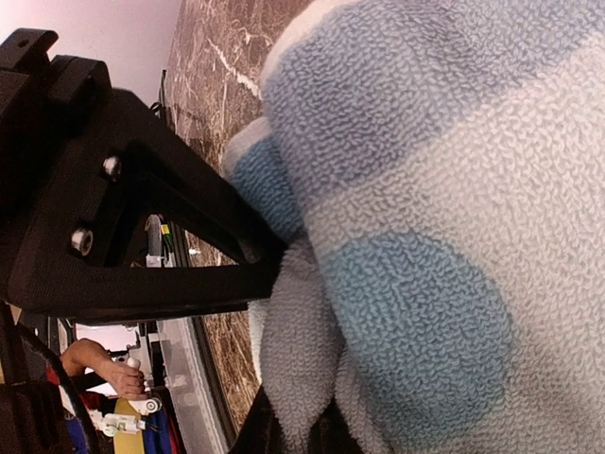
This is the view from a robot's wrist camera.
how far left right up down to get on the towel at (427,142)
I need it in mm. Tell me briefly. Move 24mm right and 78mm up to align with the towel at (427,142).
